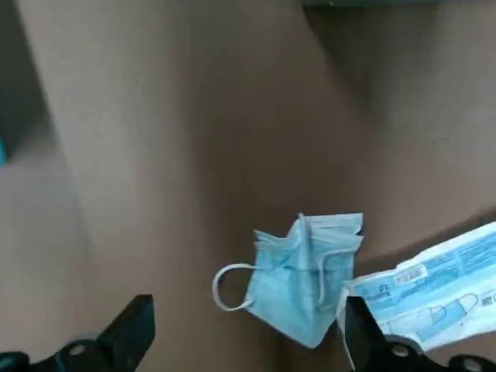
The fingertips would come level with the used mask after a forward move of 13.1 centimeters.
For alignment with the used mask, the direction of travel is right.
